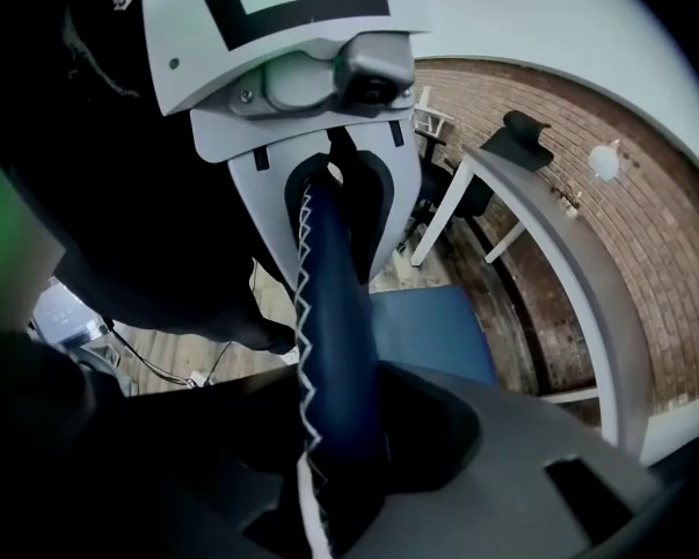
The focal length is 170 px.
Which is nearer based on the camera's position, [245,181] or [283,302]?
[245,181]

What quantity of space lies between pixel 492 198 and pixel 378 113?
5.459ft

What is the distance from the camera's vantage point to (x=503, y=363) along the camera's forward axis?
0.790 meters

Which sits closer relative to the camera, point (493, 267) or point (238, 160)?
point (238, 160)

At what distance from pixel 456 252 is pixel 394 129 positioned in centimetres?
136.4

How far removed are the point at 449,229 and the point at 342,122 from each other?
1.559m

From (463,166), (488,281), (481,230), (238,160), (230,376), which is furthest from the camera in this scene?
(481,230)

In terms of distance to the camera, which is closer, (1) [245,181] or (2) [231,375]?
(1) [245,181]

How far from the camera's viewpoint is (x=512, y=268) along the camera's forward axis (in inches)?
39.31

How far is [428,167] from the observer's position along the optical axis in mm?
964

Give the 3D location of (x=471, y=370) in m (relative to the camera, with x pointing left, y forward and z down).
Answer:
(-0.335, 0.394, 0.253)

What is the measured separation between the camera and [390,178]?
10.7 centimetres

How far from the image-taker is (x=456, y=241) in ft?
4.157

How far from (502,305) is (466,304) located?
86.1 cm

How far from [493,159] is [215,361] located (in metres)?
1.486

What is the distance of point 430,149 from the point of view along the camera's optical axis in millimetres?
982

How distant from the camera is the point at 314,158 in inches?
3.70

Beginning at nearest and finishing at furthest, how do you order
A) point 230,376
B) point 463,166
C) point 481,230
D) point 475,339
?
point 475,339 → point 463,166 → point 230,376 → point 481,230

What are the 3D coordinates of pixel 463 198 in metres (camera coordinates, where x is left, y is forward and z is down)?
(-0.639, 0.823, -0.451)

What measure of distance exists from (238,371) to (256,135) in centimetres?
94.3

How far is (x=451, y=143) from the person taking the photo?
1426mm

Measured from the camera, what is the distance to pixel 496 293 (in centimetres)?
104.4

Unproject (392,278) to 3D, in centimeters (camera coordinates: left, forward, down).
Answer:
(-25.8, 103.0, -0.3)
